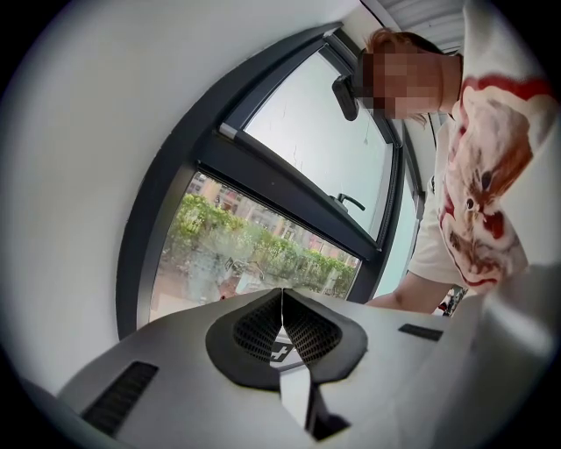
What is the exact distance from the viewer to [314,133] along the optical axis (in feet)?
1.302

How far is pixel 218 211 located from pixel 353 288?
0.750 metres

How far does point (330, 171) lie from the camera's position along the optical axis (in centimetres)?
44.6

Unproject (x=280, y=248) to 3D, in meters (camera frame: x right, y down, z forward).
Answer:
(-0.002, 0.085, 0.431)

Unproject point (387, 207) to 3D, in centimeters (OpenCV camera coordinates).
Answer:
(59.6, -8.7, 62.6)

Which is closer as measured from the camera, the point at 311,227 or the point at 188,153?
the point at 188,153

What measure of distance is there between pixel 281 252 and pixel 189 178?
13.28 inches

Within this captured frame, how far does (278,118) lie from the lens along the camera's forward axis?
1.087ft

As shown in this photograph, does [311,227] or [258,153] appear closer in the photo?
[258,153]

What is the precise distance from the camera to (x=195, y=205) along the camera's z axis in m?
0.292

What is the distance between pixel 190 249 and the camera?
0.303 meters

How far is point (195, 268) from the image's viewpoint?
315mm

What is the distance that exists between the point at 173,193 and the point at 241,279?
0.310m

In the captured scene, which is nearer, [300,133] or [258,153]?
[258,153]

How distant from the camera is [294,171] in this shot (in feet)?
0.976

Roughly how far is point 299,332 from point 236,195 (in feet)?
1.071

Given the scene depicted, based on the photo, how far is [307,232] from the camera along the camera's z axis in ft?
1.531

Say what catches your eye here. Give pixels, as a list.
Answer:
- window (255, 245)
